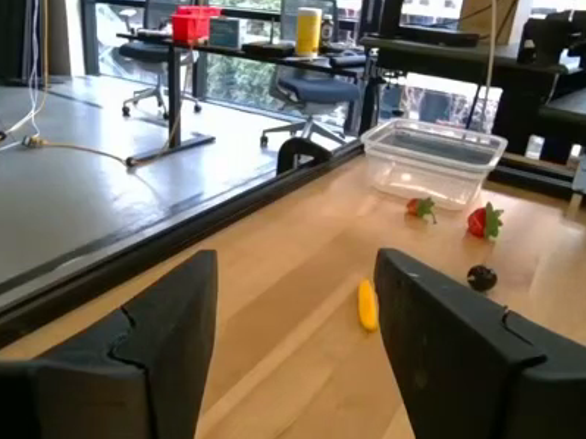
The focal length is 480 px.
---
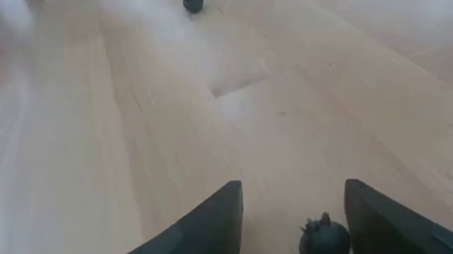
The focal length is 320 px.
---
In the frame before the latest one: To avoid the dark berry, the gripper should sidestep left.
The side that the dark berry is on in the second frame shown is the right.
